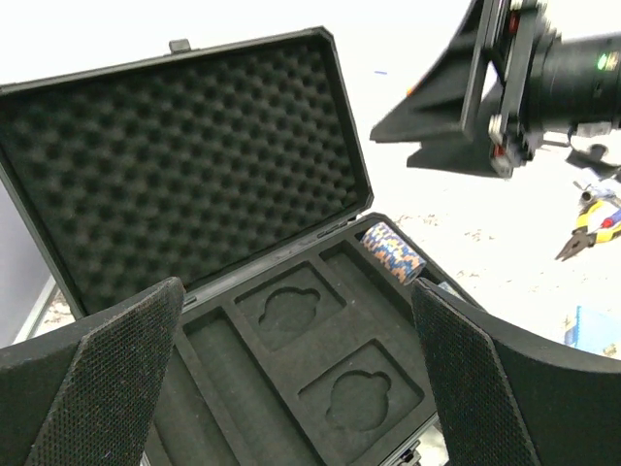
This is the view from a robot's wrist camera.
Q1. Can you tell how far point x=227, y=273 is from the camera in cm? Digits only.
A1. 38.3

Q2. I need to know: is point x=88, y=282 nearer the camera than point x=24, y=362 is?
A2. No.

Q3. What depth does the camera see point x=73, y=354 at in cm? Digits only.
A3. 8.2

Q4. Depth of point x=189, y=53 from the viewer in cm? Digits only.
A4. 33.9

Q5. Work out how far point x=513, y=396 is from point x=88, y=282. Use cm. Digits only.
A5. 34.5

